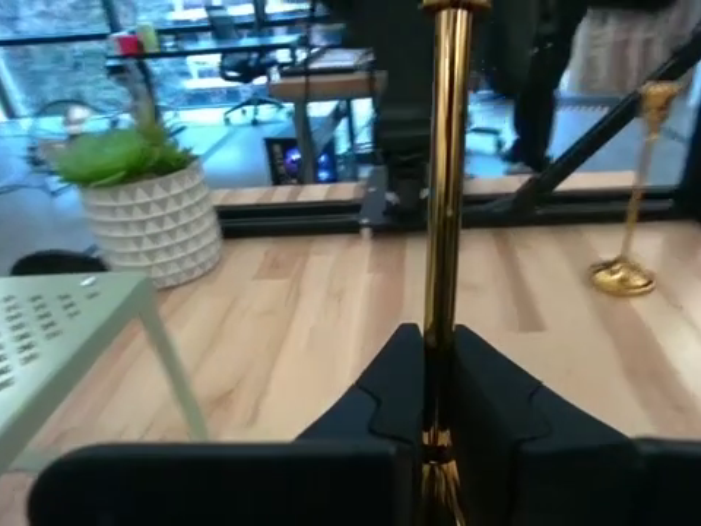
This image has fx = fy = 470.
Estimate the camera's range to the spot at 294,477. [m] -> Depth: 0.036 meters.
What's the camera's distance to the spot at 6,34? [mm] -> 4371 millimeters.
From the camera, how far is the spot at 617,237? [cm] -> I'd say 55.3 centimeters.
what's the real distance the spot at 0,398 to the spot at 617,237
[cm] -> Roughly 59.1 centimeters in a straight line.
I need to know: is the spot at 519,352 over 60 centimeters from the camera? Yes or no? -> No
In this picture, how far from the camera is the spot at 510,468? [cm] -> The depth is 5.9 centimeters.
